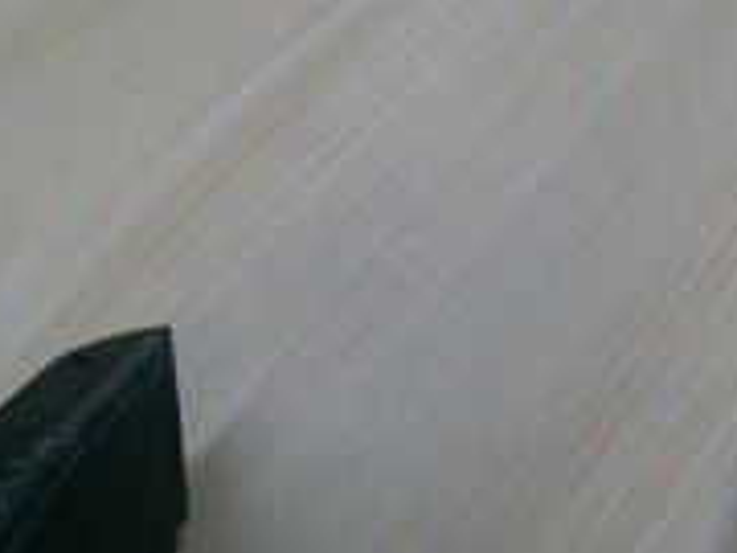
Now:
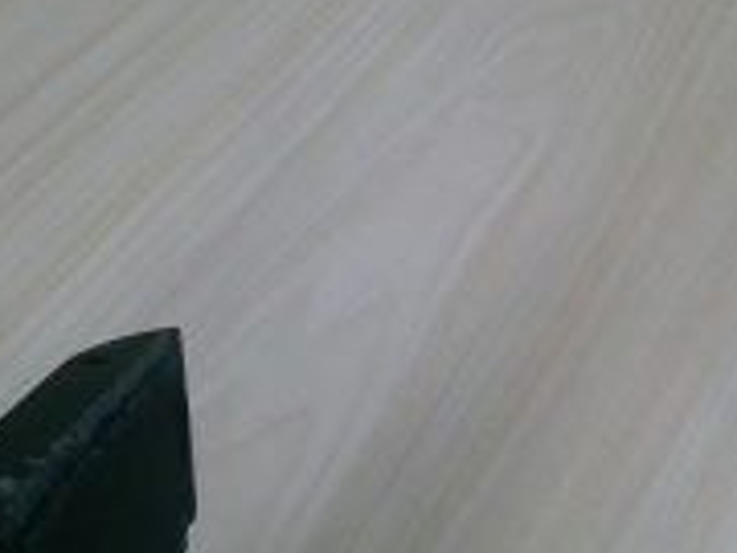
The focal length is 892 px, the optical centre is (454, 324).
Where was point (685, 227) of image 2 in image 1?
[681, 116]
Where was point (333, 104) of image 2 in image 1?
out of view
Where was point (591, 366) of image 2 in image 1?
[423, 397]
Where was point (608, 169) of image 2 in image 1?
[529, 9]
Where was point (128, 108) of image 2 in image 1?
out of view
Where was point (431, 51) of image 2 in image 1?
out of view
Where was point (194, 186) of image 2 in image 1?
out of view
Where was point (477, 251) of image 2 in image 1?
[223, 148]
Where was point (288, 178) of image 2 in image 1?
out of view
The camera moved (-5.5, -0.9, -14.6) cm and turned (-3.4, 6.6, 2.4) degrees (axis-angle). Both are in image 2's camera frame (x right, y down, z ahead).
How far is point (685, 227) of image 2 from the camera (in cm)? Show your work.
Match in image 1: (681, 116)
Lens distortion: small
With the camera's turn undone = (681, 116) rotated by (3.4, -6.6, -2.4) degrees = (567, 57)
Disparity in y = 57 − 227 = -170 px
Pixels from centre = 57 − 324 = -267 px
Depth = (focal length × move down − pixels from centre × move ahead) ÷ disparity = (892 × (-0.9) − (-267) × (-14.6)) ÷ (-170) = (-802.8 − 3898.2) ÷ (-170) = -4701 ÷ (-170) = 27.7 cm
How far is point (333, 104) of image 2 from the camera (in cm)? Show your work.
Match in image 1: out of view, so can't triangulate
Estimated depth ≈ 28.5 cm
